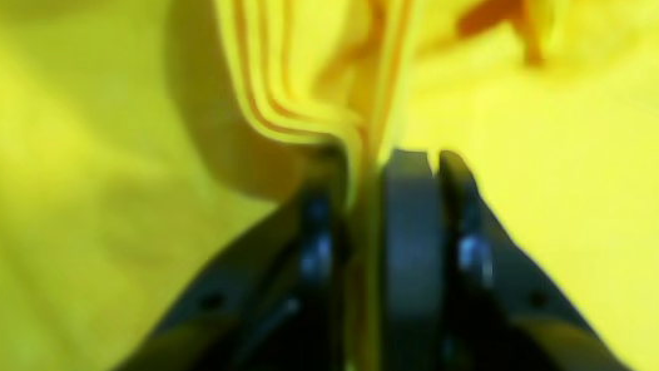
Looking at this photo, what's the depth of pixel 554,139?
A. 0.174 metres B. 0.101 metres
A. 0.174 metres
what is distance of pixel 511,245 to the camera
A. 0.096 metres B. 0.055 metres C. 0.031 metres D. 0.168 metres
A. 0.096 metres
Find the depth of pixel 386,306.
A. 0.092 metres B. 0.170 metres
A. 0.092 metres
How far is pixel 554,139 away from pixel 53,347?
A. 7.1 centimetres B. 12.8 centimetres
B. 12.8 centimetres
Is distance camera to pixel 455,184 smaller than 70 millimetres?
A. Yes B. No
B. No
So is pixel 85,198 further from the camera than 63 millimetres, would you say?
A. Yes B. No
A. Yes
